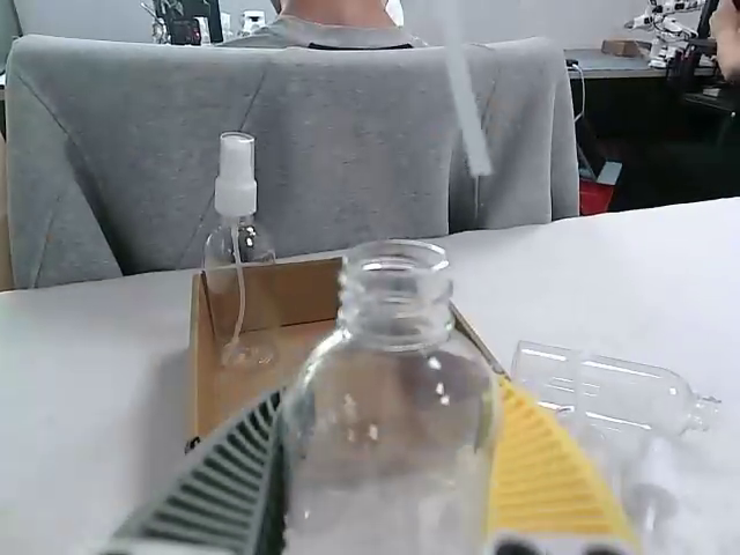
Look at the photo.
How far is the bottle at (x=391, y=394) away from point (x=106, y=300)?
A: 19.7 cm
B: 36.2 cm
B

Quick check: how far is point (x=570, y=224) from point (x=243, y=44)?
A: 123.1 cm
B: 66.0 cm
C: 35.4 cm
C

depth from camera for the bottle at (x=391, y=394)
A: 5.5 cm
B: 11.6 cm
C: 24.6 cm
B

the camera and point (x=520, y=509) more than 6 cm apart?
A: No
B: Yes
B

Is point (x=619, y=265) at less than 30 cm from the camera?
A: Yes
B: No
B

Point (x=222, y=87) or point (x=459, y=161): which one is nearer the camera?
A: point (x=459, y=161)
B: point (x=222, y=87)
B

